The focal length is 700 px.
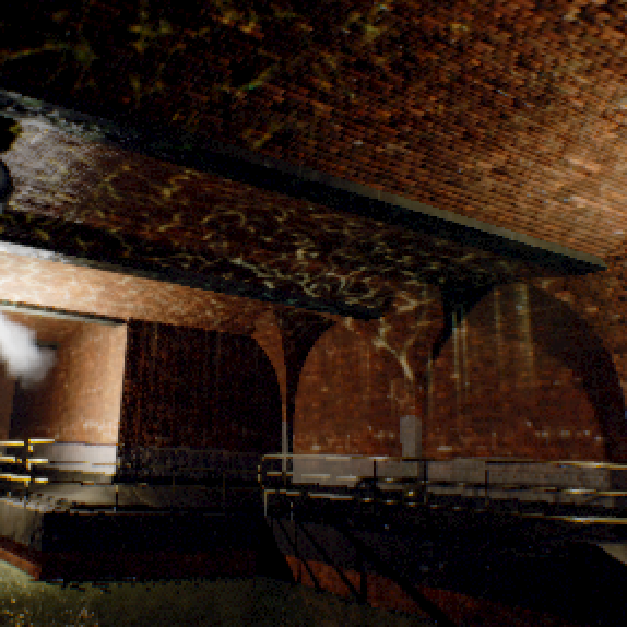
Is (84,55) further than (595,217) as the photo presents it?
No

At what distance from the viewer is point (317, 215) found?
10.6m

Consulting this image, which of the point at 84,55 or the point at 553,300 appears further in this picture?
the point at 553,300

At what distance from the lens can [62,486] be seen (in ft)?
57.9

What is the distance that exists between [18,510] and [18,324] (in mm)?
6710

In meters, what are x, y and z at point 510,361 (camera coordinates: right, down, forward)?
(3.68, 0.84, 14.37)

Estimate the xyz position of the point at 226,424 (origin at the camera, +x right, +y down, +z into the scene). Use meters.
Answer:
(-2.37, 2.83, 18.41)

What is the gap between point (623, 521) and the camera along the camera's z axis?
1120 cm

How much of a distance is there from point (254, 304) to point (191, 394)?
9.89 ft

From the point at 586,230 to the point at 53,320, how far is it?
46.5ft

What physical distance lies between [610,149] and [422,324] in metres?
7.25

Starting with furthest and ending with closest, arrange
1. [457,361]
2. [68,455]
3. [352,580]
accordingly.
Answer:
[68,455] > [457,361] > [352,580]

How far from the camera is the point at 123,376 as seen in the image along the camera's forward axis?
55.1 feet

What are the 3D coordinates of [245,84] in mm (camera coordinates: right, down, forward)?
(-687, -2295, 6742)

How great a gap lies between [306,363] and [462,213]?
33.5 ft

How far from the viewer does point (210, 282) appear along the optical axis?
1303cm

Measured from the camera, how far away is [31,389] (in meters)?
22.8

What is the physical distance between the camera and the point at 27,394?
23153 mm

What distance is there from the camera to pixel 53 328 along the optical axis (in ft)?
65.4

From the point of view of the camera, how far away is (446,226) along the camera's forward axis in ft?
32.4

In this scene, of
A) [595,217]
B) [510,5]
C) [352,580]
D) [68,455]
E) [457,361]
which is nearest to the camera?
[510,5]

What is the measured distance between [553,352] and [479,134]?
6652mm

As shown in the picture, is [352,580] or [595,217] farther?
[352,580]
